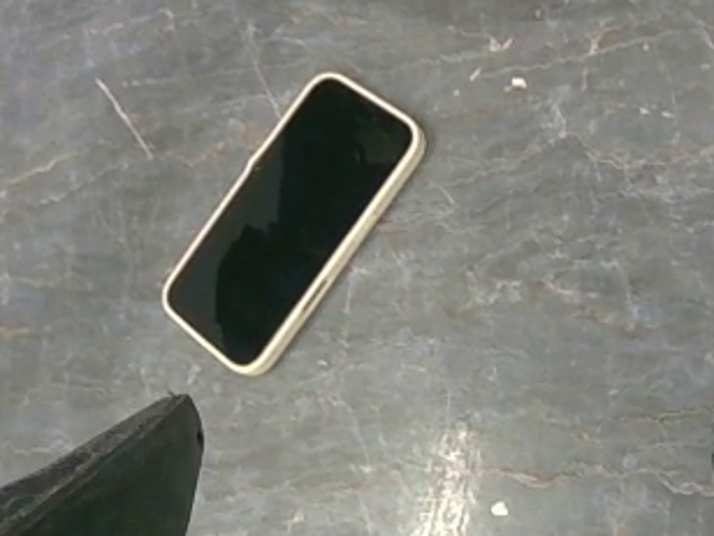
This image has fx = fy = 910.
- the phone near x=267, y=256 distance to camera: 0.451 m
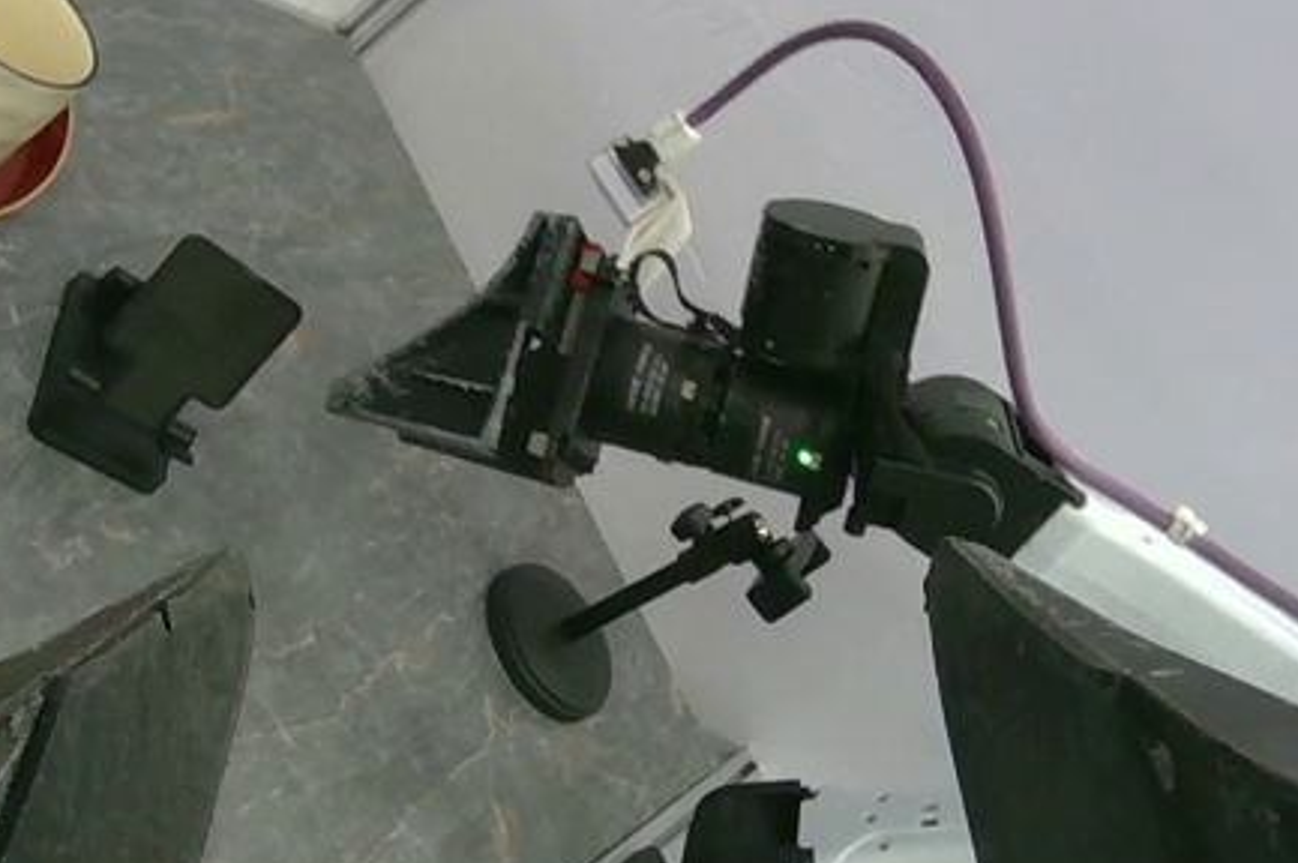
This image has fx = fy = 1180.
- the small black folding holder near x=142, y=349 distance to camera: 0.539 m
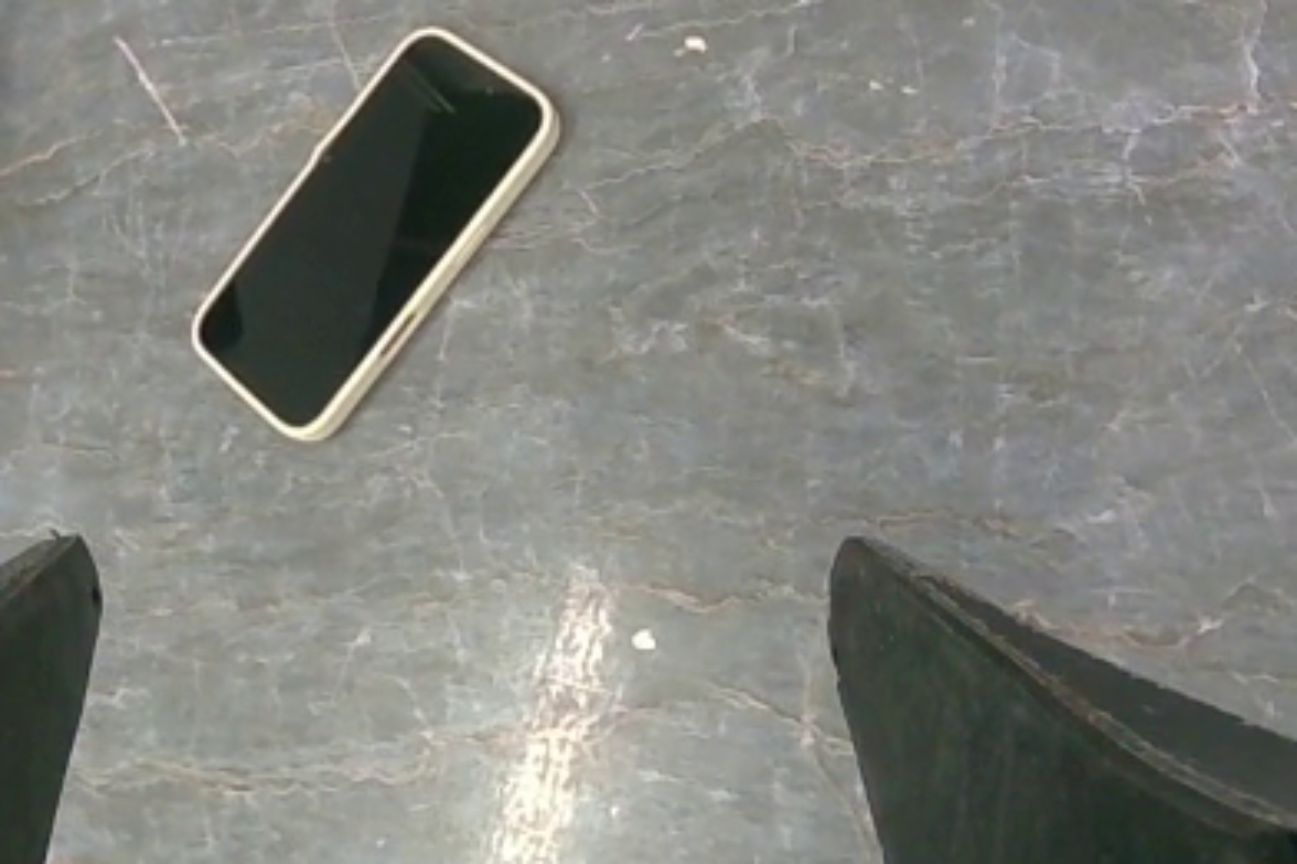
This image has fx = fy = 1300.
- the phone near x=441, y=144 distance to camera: 0.464 m
